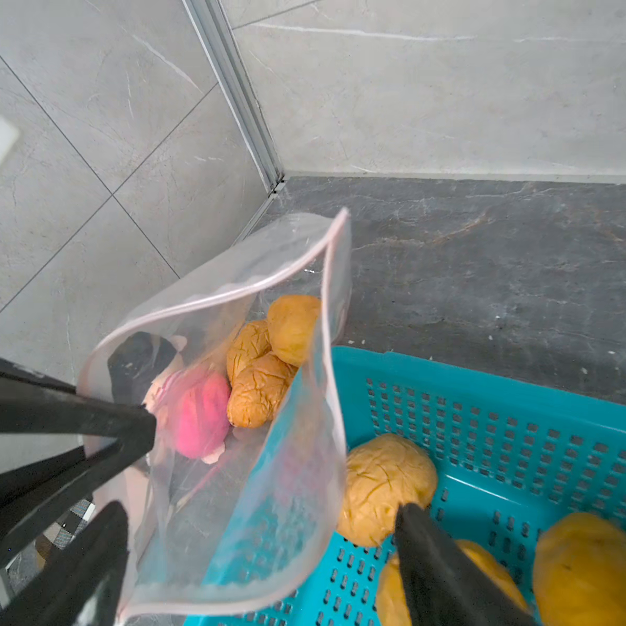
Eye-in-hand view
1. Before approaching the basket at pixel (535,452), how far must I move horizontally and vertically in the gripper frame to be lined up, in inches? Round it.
right 7; down 4
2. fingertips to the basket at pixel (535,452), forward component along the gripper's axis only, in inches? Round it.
4
